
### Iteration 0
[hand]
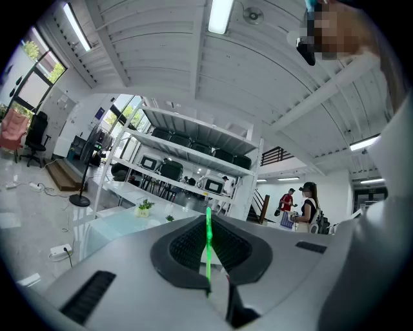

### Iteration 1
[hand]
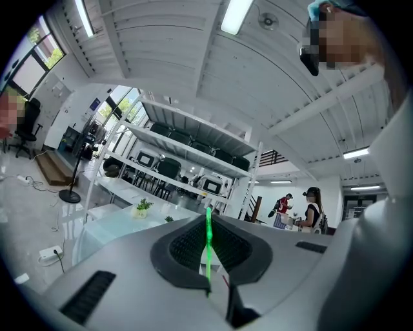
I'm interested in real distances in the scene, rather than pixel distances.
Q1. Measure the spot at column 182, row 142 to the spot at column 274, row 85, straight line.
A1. 5.9 ft

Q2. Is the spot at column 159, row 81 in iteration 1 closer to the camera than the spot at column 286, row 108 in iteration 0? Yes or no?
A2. no

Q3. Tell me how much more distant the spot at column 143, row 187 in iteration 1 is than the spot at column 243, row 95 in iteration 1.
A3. 4.2 ft

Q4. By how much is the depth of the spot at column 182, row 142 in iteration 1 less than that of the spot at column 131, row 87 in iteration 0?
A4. 1.8 ft

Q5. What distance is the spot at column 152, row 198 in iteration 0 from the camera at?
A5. 4.4 ft

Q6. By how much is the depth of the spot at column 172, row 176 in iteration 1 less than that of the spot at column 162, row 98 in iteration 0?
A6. 2.2 ft

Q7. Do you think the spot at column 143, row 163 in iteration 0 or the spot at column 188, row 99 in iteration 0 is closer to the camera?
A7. the spot at column 143, row 163 in iteration 0

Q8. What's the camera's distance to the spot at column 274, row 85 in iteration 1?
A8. 3.8 ft

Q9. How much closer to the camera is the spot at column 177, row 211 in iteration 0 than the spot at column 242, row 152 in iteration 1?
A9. 1.4 ft

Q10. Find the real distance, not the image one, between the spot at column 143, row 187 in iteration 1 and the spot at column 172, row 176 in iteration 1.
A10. 7.8 ft

